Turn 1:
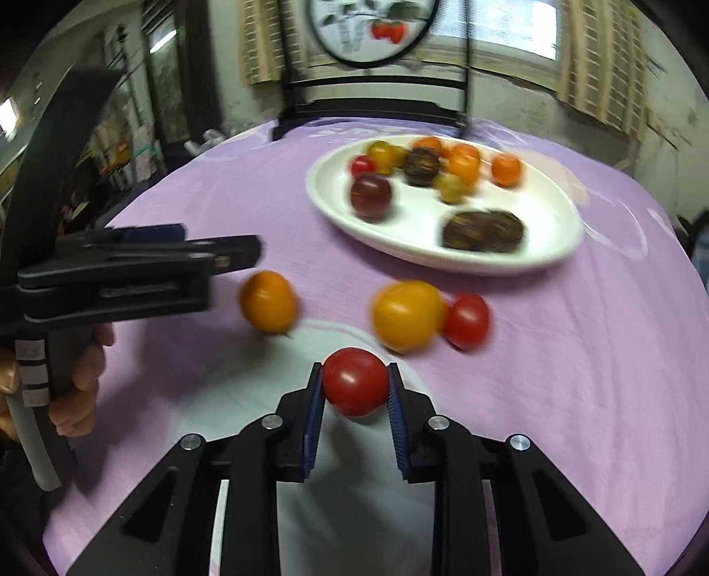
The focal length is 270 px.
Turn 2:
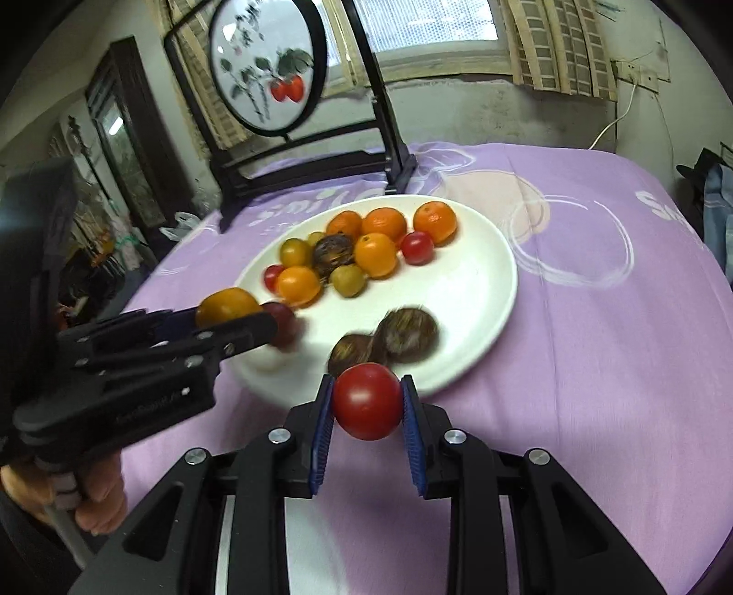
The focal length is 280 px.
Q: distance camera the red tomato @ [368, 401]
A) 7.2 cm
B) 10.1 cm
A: B
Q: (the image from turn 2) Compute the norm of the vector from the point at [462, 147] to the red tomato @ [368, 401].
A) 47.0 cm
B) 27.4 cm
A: A
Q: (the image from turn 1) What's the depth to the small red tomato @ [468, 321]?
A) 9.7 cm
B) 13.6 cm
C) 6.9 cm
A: B
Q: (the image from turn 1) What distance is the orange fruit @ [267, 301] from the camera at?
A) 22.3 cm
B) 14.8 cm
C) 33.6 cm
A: B
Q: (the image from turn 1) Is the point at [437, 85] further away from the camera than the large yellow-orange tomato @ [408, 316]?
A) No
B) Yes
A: B
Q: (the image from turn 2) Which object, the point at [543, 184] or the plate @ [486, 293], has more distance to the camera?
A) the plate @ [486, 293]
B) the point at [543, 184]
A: B
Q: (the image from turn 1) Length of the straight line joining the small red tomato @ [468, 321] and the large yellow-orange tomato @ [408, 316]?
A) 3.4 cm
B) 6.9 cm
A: A
